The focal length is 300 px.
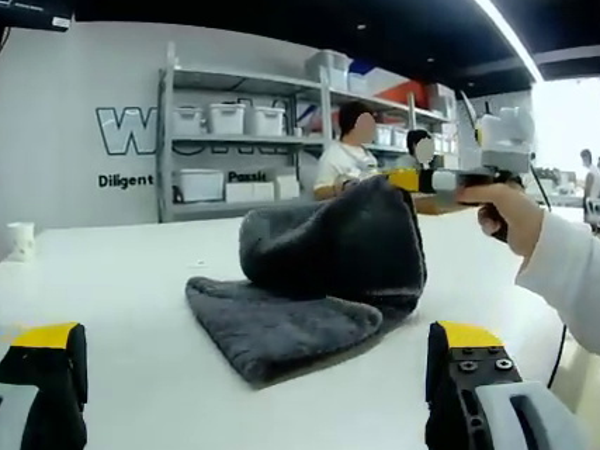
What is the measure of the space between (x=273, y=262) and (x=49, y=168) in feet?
8.71

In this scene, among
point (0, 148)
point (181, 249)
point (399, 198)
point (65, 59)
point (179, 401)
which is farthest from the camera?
point (65, 59)

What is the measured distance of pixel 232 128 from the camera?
89.16 inches

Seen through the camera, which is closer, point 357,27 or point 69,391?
point 69,391

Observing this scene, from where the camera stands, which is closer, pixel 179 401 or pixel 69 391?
pixel 69 391

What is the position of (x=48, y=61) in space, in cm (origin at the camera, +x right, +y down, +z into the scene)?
(-224.3, -146.5, 166.5)

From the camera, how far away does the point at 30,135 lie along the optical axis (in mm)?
1716

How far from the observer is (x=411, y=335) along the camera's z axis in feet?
1.04

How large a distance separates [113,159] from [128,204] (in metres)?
0.45

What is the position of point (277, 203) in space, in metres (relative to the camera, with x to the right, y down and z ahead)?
(-0.211, -0.205, 2.800)

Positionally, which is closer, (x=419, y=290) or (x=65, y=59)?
(x=419, y=290)

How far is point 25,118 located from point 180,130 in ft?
4.97

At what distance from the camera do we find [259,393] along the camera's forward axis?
225 mm

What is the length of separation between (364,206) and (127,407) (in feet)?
1.10

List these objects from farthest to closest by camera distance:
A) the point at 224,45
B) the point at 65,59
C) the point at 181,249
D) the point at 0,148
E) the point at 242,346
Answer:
1. the point at 224,45
2. the point at 65,59
3. the point at 0,148
4. the point at 181,249
5. the point at 242,346

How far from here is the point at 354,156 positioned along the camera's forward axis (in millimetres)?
1795

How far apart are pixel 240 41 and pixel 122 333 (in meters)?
3.35

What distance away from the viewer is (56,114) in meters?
1.86

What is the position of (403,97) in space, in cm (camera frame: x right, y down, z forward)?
(183.2, -207.6, 451.6)

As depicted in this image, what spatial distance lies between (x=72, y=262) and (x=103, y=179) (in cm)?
221.1

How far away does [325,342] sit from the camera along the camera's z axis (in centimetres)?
27.6

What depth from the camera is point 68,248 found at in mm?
622

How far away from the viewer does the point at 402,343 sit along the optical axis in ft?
0.99
